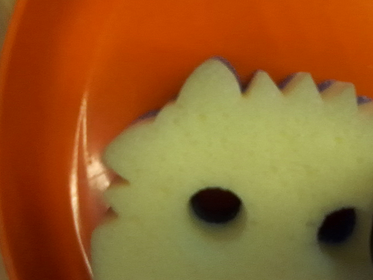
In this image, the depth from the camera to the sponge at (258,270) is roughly 17 cm.
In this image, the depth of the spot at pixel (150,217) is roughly 17 cm.
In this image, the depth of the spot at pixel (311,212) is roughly 16 cm.
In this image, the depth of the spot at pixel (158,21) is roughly 19 cm.
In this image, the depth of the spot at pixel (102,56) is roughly 20 cm.
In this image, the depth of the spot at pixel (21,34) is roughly 18 cm.
